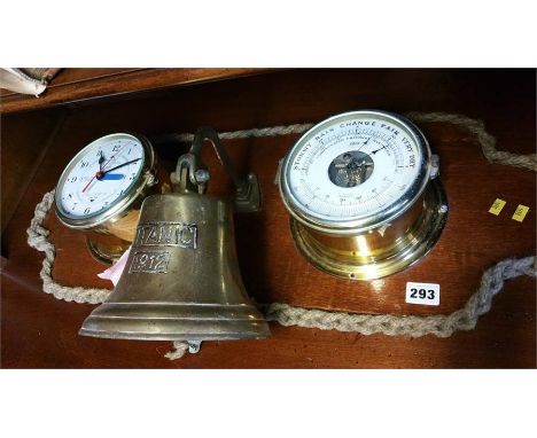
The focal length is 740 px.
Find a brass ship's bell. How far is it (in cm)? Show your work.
Location: (184, 263)
Opposite edges: (158, 338), (223, 148)
Span in the image = √((223 − 158)² + (338 − 148)²) = 201 px
Real span ≈ 19.8 cm
Depth = focal length × real span ÷ span in the image = 740 × 19.8 ÷ 201 = 72.9 cm
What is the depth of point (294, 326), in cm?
81.6
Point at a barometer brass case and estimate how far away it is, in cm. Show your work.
Location: (378, 228)
Opposite edges: (296, 243), (440, 182)
Span in the image = √((440 − 296)² + (243 − 182)²) = 156 px
Real span ≈ 16.9 cm
Depth = focal length × real span ÷ span in the image = 740 × 16.9 ÷ 156 = 80.2 cm
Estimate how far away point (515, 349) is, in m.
0.735
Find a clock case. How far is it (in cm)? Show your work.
Location: (121, 211)
Opposite edges: (90, 250), (153, 147)
Span in the image = √((153 − 90)² + (250 − 147)²) = 121 px
Real span ≈ 14.5 cm
Depth = focal length × real span ÷ span in the image = 740 × 14.5 ÷ 121 = 88.7 cm
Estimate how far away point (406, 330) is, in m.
0.763
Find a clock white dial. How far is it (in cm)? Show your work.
Location: (100, 176)
Opposite edges: (61, 212), (139, 140)
Span in the image = √((139 − 61)² + (212 − 140)²) = 106 px
Real span ≈ 13.2 cm
Depth = focal length × real span ÷ span in the image = 740 × 13.2 ÷ 106 = 92.2 cm
